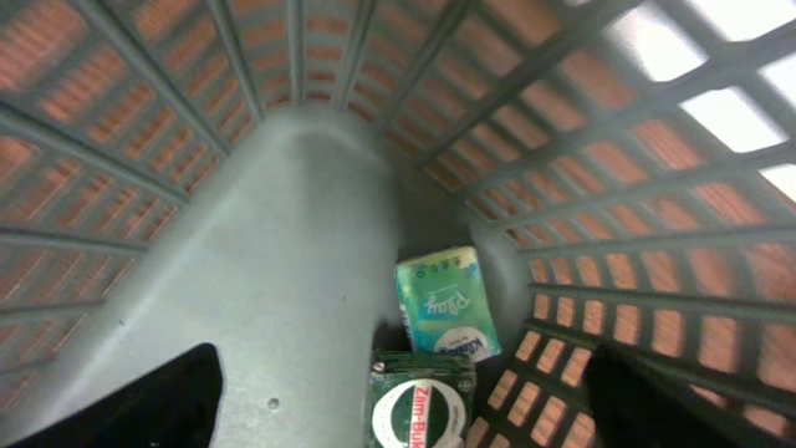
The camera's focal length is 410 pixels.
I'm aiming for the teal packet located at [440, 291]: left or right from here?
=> Right, no doubt.
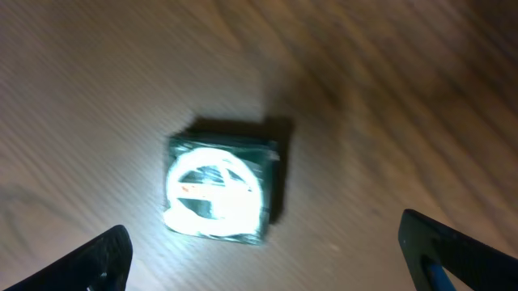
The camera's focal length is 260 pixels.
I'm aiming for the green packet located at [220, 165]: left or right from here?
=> Left, no doubt.
